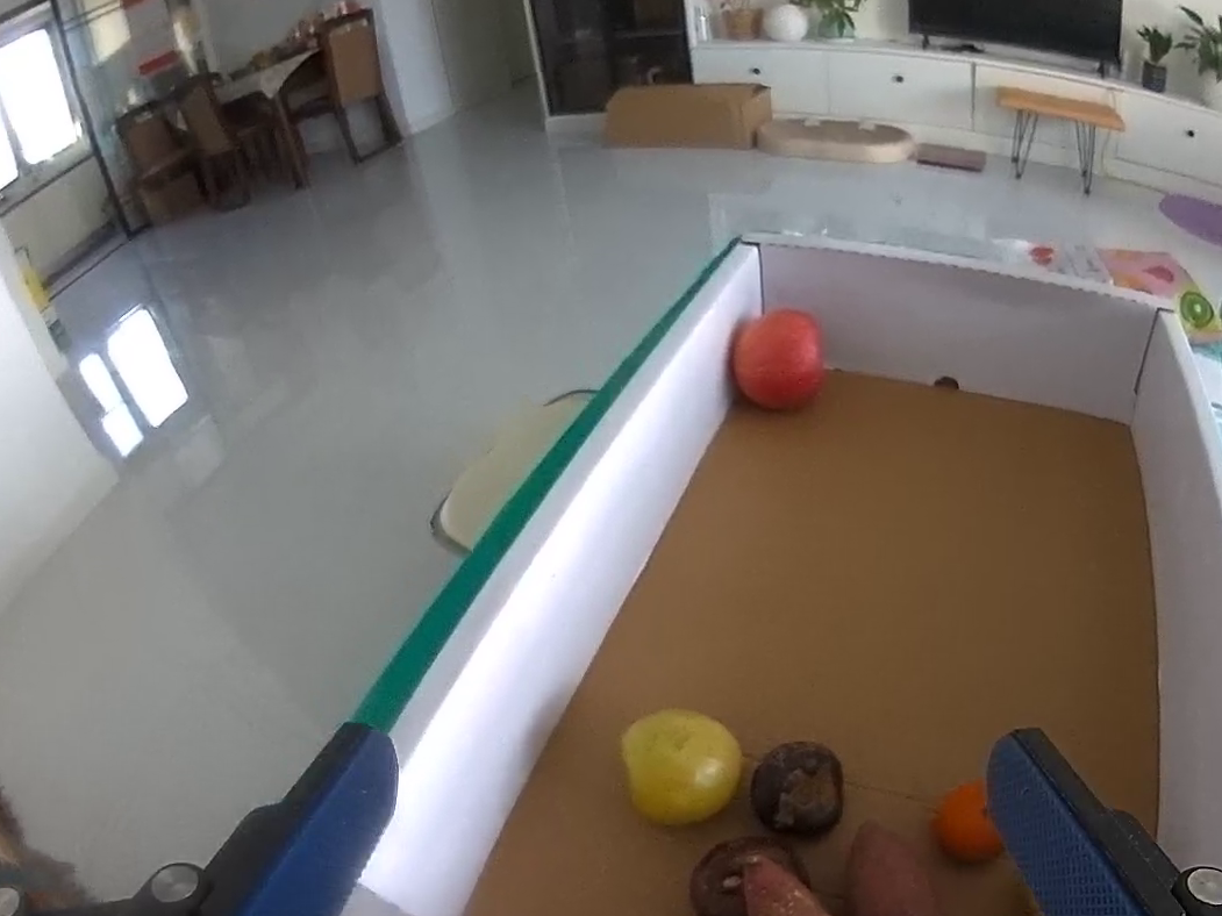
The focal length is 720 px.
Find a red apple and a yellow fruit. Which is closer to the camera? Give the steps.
Red apple: pixel (777, 356), depth ≈ 45.0 cm
Yellow fruit: pixel (680, 755), depth ≈ 27.3 cm
Comparison: 27.3 < 45.0
Answer: yellow fruit
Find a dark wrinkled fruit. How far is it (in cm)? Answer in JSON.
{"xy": [719, 902], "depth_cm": 24.4}
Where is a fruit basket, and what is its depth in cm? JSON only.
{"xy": [900, 571], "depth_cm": 38.1}
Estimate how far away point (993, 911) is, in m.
0.248
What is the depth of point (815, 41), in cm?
239.6
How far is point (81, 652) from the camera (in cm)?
114.2
